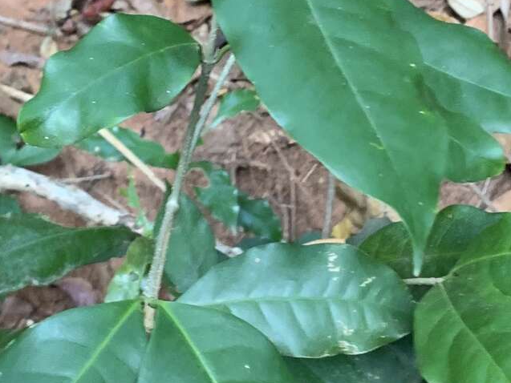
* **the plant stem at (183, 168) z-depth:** 29 centimeters
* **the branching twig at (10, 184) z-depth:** 47 centimeters
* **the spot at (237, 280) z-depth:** 31 centimeters
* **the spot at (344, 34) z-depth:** 24 centimeters
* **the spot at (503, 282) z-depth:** 29 centimeters
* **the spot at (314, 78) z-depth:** 23 centimeters
